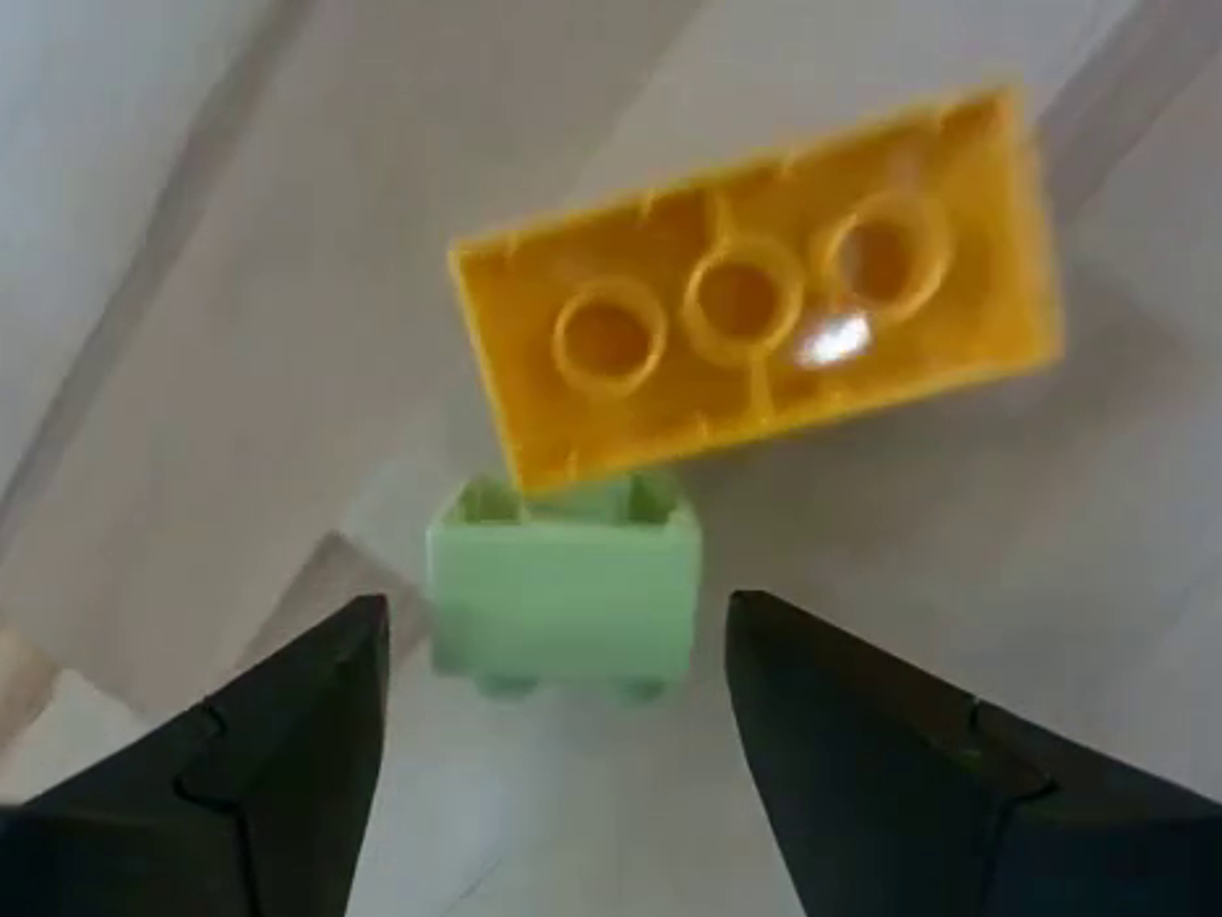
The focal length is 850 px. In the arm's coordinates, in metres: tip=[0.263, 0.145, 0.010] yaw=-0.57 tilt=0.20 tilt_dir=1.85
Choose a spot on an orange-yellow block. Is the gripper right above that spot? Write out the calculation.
Orange-yellow block: at (768, 288)
Where the gripper would land: (565, 625)
Error right in the image ≈ 0.022 m
Error up in the image ≈ 0.043 m
Image right, in the arm's axes = (cos(yaw), sin(yaw)) = (cos(-0.57), sin(-0.57)) = (0.842, -0.540)
Image up, in the arm's axes = (-sin(yaw), cos(yaw)) = (0.540, 0.842)
Move = error right × image right + error up × image up = 0.022 × (0.842, -0.540) + 0.043 × (0.540, 0.842) = (0.042, 0.024) m
New position = tip + move = (0.263, 0.145) + (0.042, 0.024) = (0.305, 0.169) m
Distance to move = √(0.042² + 0.024²) = 0.048 m
Lined up (within 0.02 m)? 0.048 ≥ 0.02, so no
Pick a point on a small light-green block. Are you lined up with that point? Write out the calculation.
Small light-green block: at (565, 589)
Where the gripper would land: (565, 625)
Error right in the image ≈ 0.000 m
Error up in the image ≈ 0.009 m
Image right, in the arm's axes = (cos(yaw), sin(yaw)) = (cos(-0.57), sin(-0.57)) = (0.842, -0.540)
Image up, in the arm's axes = (-sin(yaw), cos(yaw)) = (0.540, 0.842)
Move = error right × image right + error up × image up = 0.000 × (0.842, -0.540) + 0.009 × (0.540, 0.842) = (0.005, 0.008) m
New position = tip + move = (0.263, 0.145) + (0.005, 0.008) = (0.268, 0.153) m
Distance to move = √(0.005² + 0.008²) = 0.009 m
Lined up (within 0.02 m)? 0.009 < 0.02, so yes
